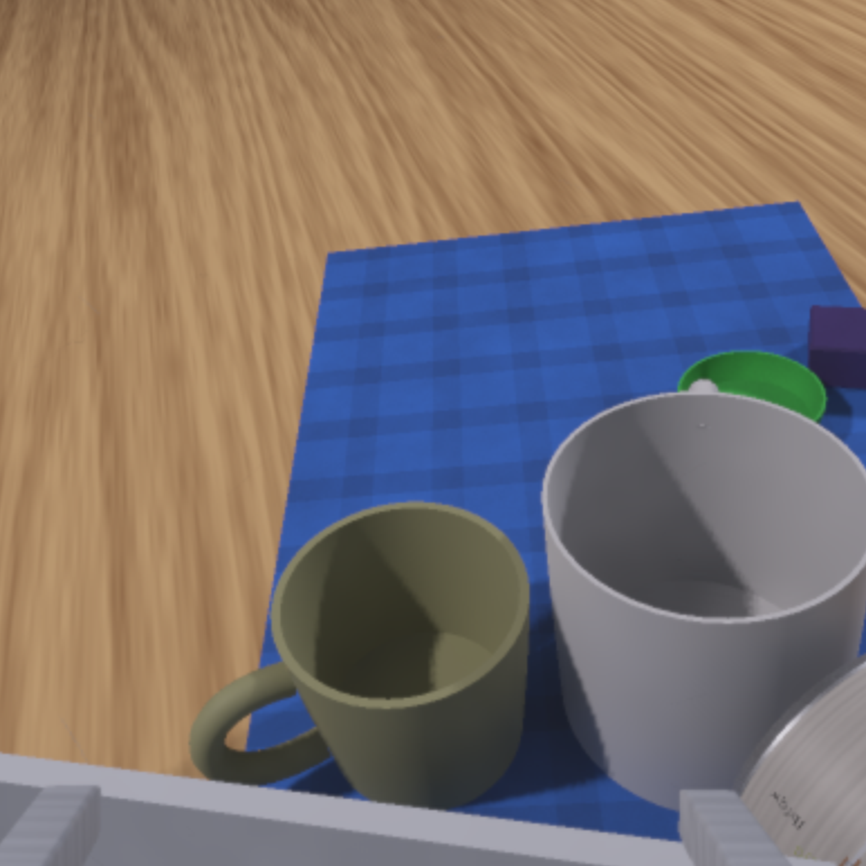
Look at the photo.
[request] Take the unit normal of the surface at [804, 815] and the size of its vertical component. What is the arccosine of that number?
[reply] 50°
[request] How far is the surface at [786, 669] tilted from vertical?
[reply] 0°
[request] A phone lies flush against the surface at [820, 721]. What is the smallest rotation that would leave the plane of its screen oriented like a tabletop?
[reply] 22°
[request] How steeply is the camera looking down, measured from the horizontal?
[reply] 40°
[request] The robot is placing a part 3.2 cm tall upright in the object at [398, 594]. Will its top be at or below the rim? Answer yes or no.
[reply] yes
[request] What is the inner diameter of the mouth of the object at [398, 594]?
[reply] 6.9 cm
